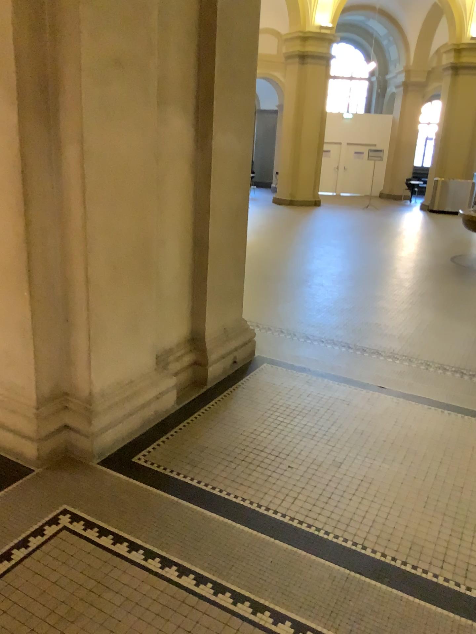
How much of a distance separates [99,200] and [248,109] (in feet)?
4.88

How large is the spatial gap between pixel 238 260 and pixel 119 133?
1.53m

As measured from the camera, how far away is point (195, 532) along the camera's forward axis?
219 cm

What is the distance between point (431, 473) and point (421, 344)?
6.54 ft

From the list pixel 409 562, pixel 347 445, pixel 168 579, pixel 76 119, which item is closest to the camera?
pixel 168 579

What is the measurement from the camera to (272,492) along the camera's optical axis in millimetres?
2477

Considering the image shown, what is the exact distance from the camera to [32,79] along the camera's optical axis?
2.27 m

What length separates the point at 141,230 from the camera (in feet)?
9.28

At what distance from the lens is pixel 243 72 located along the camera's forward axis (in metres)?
3.37

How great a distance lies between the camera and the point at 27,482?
2.46m

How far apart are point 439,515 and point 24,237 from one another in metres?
2.29

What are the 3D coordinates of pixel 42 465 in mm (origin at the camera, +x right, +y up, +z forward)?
(-959, -766, 2584)

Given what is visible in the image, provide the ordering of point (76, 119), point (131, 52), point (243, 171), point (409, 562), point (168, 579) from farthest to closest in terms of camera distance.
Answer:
1. point (243, 171)
2. point (131, 52)
3. point (76, 119)
4. point (409, 562)
5. point (168, 579)

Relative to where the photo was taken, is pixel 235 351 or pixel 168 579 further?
pixel 235 351

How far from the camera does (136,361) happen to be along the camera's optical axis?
299 cm

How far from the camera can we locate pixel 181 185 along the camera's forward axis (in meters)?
3.19

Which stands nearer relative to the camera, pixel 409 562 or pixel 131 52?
pixel 409 562

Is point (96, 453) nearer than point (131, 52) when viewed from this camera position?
No

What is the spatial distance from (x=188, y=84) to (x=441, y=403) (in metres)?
2.57

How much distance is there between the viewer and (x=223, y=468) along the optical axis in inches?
105

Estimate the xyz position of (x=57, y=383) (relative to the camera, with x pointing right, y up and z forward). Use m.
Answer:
(-0.92, -0.38, 2.68)

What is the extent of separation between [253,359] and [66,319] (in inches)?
68.3

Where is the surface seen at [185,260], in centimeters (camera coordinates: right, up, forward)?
(-33, 32, 336)
